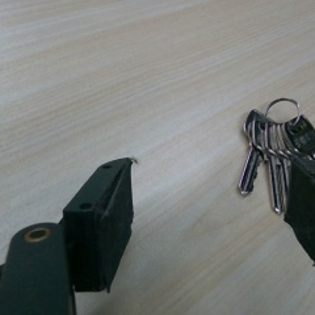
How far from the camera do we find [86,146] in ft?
0.47

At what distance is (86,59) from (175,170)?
89mm

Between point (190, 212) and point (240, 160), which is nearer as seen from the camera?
point (190, 212)

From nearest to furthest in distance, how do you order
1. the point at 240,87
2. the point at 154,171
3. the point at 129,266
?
1. the point at 129,266
2. the point at 154,171
3. the point at 240,87

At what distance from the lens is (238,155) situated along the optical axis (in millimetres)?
157

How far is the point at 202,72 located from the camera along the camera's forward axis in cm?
19.1

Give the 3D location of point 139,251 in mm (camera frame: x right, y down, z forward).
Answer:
(-7, 39, 120)

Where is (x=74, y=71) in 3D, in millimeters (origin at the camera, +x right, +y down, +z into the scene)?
(-47, -49, 169)

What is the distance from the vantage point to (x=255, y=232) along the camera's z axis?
132 mm

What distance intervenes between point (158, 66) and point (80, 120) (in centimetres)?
6.6

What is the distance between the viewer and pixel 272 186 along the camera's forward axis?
0.484 ft

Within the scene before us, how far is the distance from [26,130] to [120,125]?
4.4 cm

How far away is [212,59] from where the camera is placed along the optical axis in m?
0.20

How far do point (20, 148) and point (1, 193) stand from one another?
2.3cm

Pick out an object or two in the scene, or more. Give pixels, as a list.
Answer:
- split ring [282, 100]

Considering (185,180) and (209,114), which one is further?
(209,114)

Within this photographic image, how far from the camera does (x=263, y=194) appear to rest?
14.5 centimetres

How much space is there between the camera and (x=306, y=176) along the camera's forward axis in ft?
0.26
